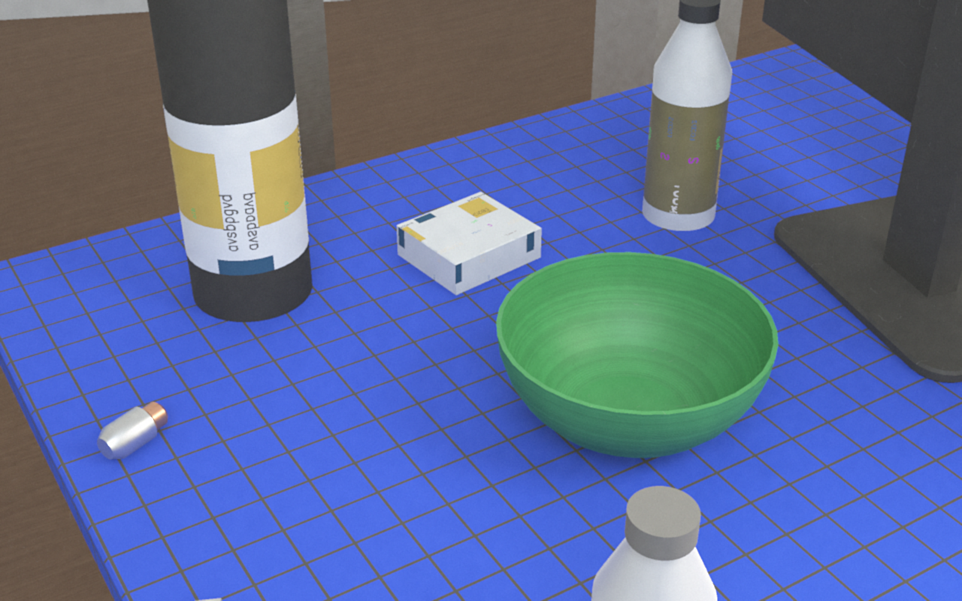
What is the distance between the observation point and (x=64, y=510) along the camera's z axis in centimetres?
201.9

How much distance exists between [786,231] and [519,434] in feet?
1.037

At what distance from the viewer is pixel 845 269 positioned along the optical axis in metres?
0.938

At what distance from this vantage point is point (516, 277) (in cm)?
94.7

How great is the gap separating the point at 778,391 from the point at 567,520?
19.0 centimetres

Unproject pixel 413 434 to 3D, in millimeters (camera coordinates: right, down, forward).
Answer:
(-43, 85, 796)

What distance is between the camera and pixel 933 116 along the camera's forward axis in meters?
0.862

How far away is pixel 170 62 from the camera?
79.7 centimetres

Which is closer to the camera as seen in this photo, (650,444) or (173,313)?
(650,444)

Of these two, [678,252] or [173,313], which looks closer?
[173,313]

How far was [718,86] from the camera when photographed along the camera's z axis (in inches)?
36.96

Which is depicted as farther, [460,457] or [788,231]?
[788,231]

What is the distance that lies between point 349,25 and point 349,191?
2769 millimetres

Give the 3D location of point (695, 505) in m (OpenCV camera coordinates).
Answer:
(0.088, 0.084, 0.515)

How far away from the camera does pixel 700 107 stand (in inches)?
37.12

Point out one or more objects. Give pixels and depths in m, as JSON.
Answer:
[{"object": "bowl", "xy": [635, 351], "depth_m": 0.850}, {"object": "plug", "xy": [131, 430], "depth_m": 0.769}]

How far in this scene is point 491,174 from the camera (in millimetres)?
1081

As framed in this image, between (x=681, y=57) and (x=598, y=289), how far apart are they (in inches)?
8.02
